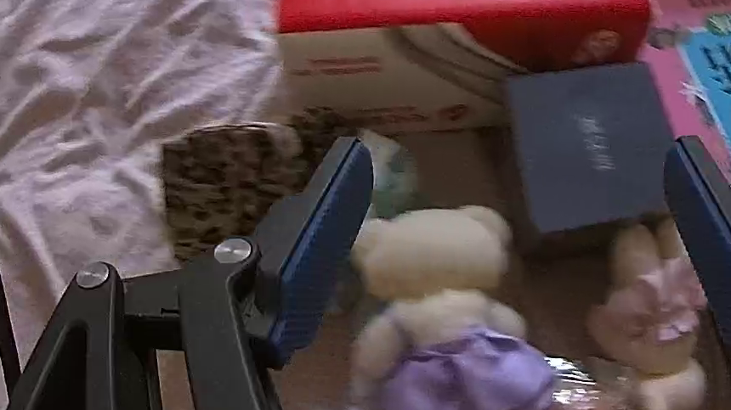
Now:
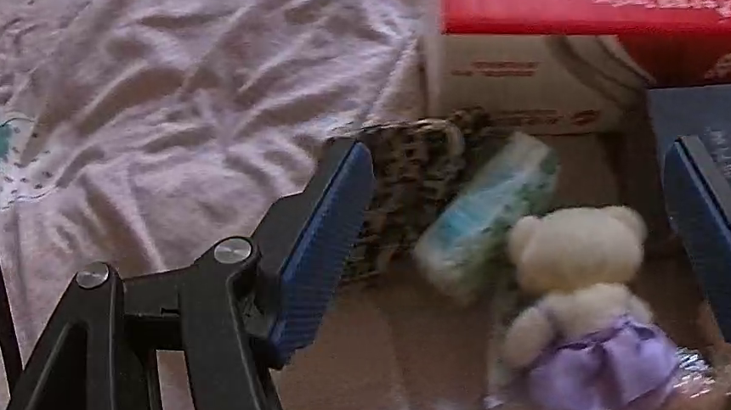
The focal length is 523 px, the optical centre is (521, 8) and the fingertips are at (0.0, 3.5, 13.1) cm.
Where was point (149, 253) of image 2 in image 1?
[47, 267]
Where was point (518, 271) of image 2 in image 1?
[364, 277]
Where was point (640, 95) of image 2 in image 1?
[499, 84]
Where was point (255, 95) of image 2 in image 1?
[139, 110]
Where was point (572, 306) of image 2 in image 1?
[419, 315]
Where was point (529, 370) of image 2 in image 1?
[383, 382]
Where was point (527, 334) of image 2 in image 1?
[377, 344]
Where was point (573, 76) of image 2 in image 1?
[423, 69]
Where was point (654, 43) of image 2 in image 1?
[506, 27]
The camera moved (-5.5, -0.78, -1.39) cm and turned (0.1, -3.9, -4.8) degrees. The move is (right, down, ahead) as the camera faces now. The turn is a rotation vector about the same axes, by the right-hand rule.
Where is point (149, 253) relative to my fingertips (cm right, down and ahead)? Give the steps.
In image 1: (47, 267)
Lens distortion: too large to triangulate
Estimated depth ≈ 17.8 cm
Right of the camera ≈ -17.4 cm
Down from the camera ≈ 11.5 cm
Offset = (right, down, depth) − fingertips = (-17.4, 11.5, 17.8) − (0.0, 3.5, 13.1) = (-17.4, 8.0, 4.7) cm
If I closed now, would that point be between the fingertips? no
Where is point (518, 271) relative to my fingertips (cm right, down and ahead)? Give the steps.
In image 1: (364, 277)
Lens distortion: too large to triangulate
Estimated depth ≈ 19.3 cm
Right of the camera ≈ -0.1 cm
Down from the camera ≈ 10.7 cm
Offset = (right, down, depth) − fingertips = (-0.1, 10.7, 19.3) − (0.0, 3.5, 13.1) = (-0.1, 7.2, 6.2) cm
If I closed now, would that point be between the fingertips? no
